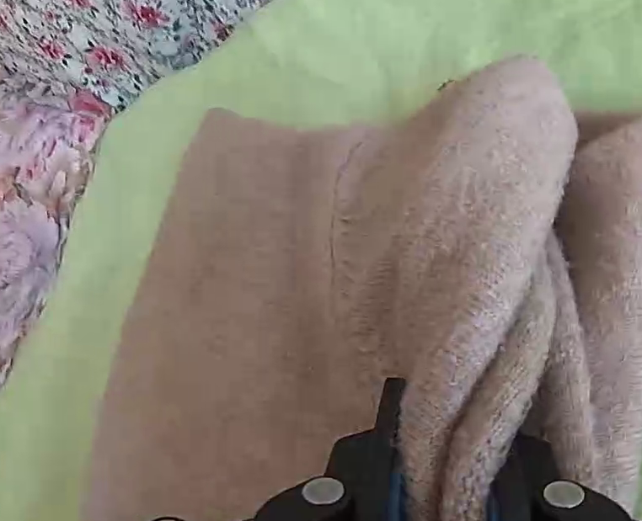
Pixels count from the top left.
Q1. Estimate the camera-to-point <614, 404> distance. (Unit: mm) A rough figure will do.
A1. 103 millimeters

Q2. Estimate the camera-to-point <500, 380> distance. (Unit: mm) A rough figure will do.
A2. 99 millimeters

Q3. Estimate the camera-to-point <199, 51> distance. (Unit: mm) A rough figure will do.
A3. 498 millimeters

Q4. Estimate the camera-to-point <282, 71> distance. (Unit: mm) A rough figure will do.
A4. 352 millimeters

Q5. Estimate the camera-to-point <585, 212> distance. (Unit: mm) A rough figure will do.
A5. 133 millimeters

